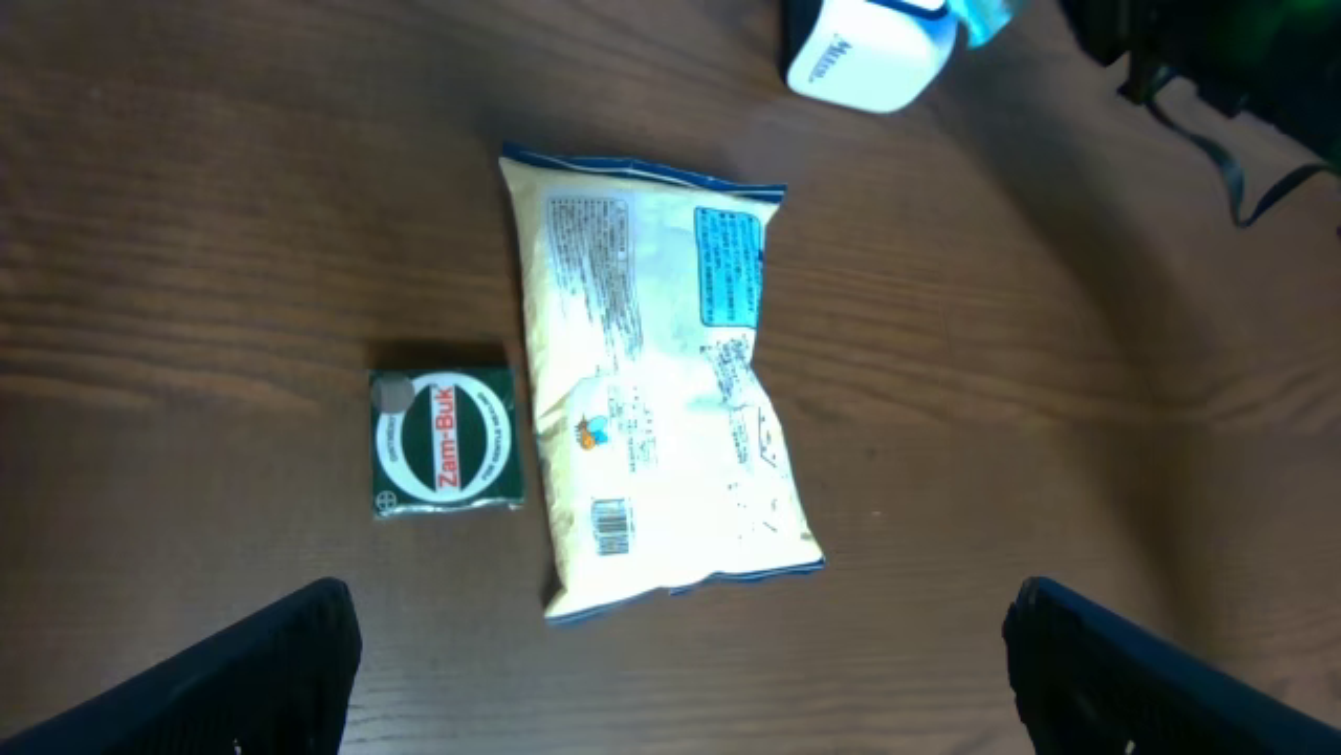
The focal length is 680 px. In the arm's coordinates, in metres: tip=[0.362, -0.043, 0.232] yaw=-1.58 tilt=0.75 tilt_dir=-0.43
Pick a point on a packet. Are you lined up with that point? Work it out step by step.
Packet: at (677, 512)
Where the gripper would land if lowered vertically: (486, 550)
Gap right in the picture ≈ 0.077 m
Gap up in the picture ≈ 0.019 m
Picture right, in the arm's axes = (cos(yaw), sin(yaw)) = (cos(-1.58), sin(-1.58)) = (-0.009, -1.000)
Picture up, in the arm's axes = (-sin(yaw), cos(yaw)) = (1.000, -0.009)
Move = gap right × picture right + gap up × picture up = 0.077 × (-0.009, -1.000) + 0.019 × (1.000, -0.009) = (0.018, -0.077) m
Target = tip + move = (0.362, -0.043) + (0.018, -0.077) = (0.380, -0.120) m
Length of the move = √(0.018² + (-0.077)²) = 0.079 m
Lined up (within 0.02 m)? 0.079 ≥ 0.02, so no
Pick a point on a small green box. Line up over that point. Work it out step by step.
Small green box: at (445, 410)
Where the gripper would land if lowered vertically: (486, 550)
Gap right in the picture ≈ -0.024 m
Gap up in the picture ≈ 0.061 m
Picture right, in the arm's axes = (cos(yaw), sin(yaw)) = (cos(-1.58), sin(-1.58)) = (-0.009, -1.000)
Picture up, in the arm's axes = (-sin(yaw), cos(yaw)) = (1.000, -0.009)
Move = gap right × picture right + gap up × picture up = -0.024 × (-0.009, -1.000) + 0.061 × (1.000, -0.009) = (0.061, 0.023) m
Target = tip + move = (0.362, -0.043) + (0.061, 0.023) = (0.423, -0.020) m
Length of the move = √(0.061² + 0.023²) = 0.065 m
Lined up to begin with (within 0.02 m)? 0.065 ≥ 0.02, so no
